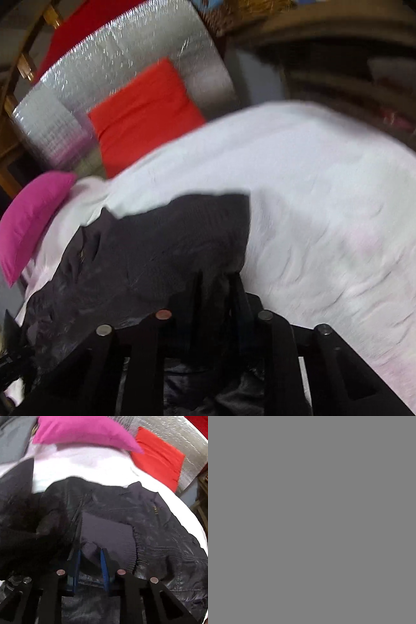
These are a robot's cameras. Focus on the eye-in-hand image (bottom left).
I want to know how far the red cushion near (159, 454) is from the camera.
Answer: 55.1 cm.
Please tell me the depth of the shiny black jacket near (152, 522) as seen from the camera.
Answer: 24.3 cm.
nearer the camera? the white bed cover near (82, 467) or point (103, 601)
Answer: Point (103, 601).
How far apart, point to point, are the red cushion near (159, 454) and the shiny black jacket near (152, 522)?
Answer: 58.0 cm.
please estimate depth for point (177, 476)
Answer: 59.1 cm.
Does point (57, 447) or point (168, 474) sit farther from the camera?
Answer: Point (168, 474).
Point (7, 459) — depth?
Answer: 22.1 cm.
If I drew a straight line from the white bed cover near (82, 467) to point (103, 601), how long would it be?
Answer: 37.5 cm.
